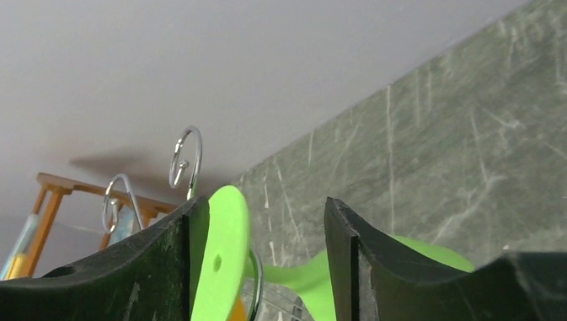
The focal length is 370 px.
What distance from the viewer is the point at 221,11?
416mm

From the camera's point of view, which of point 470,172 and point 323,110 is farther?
point 323,110

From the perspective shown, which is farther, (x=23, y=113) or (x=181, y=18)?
(x=23, y=113)

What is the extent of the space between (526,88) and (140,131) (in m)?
0.545

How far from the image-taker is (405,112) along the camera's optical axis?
20.48 inches

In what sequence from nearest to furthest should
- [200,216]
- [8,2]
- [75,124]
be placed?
1. [200,216]
2. [8,2]
3. [75,124]

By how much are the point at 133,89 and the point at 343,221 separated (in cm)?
47.2

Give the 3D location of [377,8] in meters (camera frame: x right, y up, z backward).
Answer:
(0.113, 0.182, -0.438)

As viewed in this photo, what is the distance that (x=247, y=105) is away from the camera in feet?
1.866

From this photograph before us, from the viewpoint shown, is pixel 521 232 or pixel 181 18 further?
pixel 181 18

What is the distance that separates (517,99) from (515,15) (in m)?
0.115

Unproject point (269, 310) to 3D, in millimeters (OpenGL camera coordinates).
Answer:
(-23, -239, -580)

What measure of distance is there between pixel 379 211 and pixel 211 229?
35.9 centimetres

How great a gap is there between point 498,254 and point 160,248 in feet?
1.313

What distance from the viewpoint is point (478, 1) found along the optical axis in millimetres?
443

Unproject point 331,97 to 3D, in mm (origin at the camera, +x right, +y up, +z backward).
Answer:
(74, 98, -570)

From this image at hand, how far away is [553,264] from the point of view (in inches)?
1.42

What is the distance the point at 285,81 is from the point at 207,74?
11.1 centimetres

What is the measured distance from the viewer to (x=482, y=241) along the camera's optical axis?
1.328 feet

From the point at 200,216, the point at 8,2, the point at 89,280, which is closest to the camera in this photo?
the point at 89,280

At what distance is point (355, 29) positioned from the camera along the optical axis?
464 mm

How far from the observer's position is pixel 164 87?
1.680 ft

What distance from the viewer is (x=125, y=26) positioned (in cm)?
41.9
